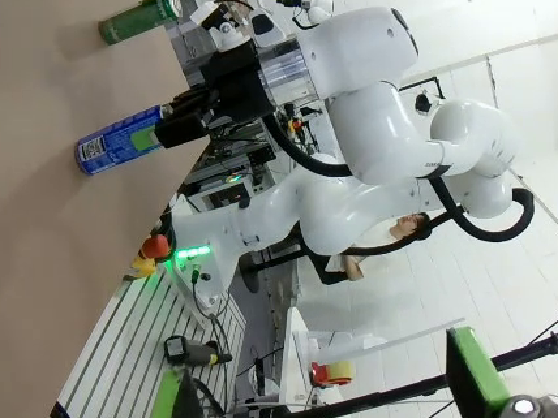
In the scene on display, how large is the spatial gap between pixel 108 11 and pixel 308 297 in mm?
3488

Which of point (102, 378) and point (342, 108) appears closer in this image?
point (342, 108)

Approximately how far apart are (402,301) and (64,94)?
3.335 meters

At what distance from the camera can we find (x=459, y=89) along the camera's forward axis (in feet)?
13.797

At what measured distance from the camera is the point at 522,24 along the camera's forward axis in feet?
12.498

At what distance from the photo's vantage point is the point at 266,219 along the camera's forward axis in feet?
3.242

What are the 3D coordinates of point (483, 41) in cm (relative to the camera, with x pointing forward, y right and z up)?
(394.2, 189.6, 157.2)

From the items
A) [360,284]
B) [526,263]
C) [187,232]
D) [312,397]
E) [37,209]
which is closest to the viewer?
[37,209]

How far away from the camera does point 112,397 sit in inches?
28.58

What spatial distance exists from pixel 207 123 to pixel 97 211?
25.0cm

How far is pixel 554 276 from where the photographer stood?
3.062 meters

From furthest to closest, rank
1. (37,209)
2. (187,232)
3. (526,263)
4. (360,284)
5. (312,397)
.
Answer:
(360,284) > (526,263) > (312,397) > (187,232) > (37,209)

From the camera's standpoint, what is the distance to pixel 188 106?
51.5 cm

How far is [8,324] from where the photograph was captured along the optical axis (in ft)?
1.330

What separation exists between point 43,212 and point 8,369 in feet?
0.666

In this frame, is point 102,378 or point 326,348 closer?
point 102,378

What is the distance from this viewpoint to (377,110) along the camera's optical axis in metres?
0.540

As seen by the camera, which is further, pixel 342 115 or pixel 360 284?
pixel 360 284

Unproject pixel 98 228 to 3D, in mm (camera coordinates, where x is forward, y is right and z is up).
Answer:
(642, -258, -28)

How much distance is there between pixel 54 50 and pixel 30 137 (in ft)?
0.573

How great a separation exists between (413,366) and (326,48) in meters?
2.912

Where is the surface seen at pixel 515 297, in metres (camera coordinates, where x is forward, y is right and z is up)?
(3.090, 1.707, -0.647)

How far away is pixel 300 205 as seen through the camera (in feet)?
3.227
